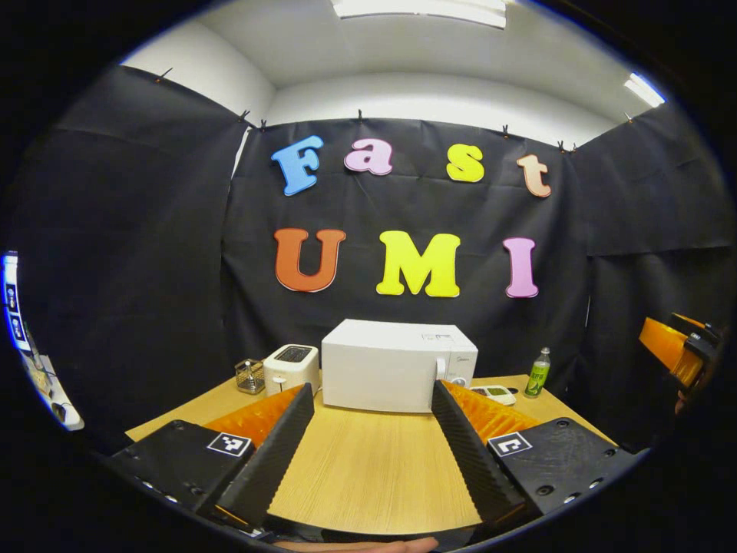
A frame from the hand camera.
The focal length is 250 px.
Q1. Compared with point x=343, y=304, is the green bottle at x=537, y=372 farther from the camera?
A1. no

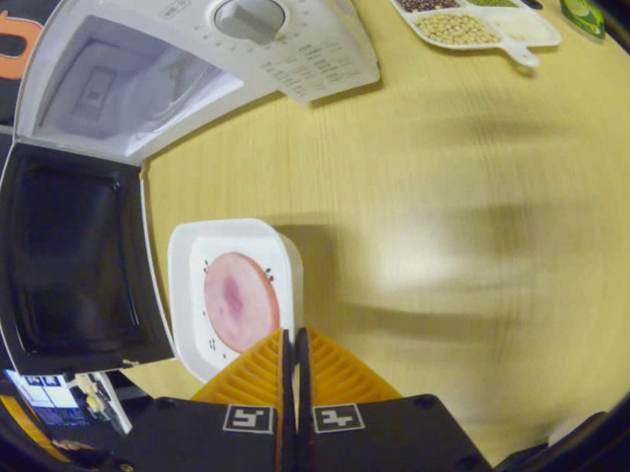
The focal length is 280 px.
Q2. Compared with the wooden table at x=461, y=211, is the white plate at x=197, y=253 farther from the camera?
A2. yes

